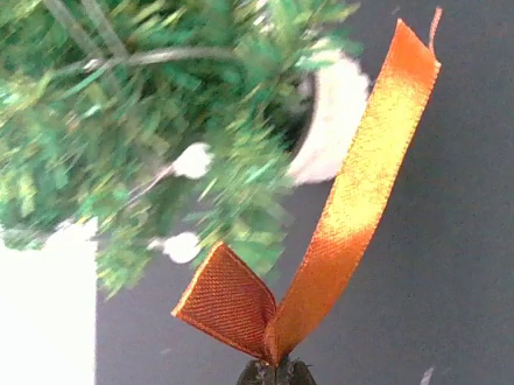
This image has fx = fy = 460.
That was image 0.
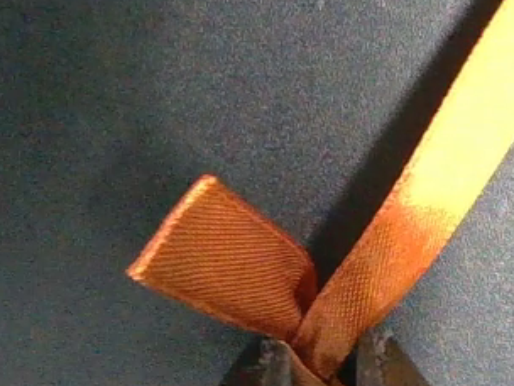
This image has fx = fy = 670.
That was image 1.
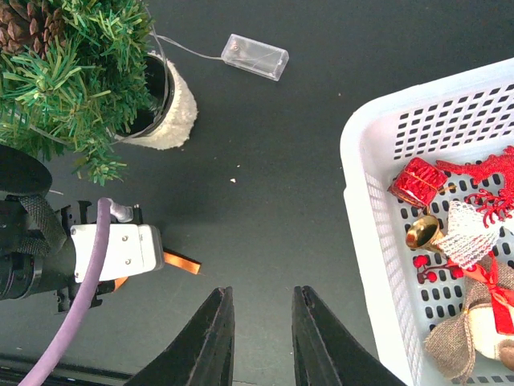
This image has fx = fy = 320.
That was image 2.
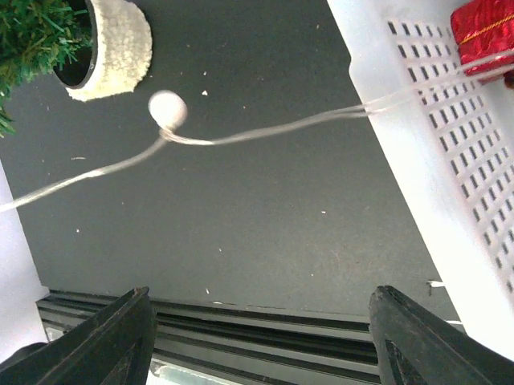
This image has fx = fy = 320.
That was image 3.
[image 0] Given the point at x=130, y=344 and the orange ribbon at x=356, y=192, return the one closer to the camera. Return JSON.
{"estimate": "orange ribbon at x=356, y=192"}
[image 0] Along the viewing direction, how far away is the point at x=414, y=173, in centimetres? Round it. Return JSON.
{"estimate_cm": 29}
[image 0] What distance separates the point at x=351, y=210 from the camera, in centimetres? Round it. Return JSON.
{"estimate_cm": 8}
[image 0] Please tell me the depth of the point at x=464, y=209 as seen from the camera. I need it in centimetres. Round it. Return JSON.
{"estimate_cm": 27}
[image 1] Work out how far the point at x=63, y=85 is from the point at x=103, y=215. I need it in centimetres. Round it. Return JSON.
{"estimate_cm": 2}
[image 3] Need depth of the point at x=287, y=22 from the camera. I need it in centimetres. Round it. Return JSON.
{"estimate_cm": 24}
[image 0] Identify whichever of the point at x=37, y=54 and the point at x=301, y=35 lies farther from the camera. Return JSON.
{"estimate": "point at x=301, y=35"}
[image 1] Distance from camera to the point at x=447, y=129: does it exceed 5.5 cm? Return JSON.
{"estimate": true}
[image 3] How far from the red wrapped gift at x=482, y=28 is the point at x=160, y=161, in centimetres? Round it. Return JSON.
{"estimate_cm": 31}
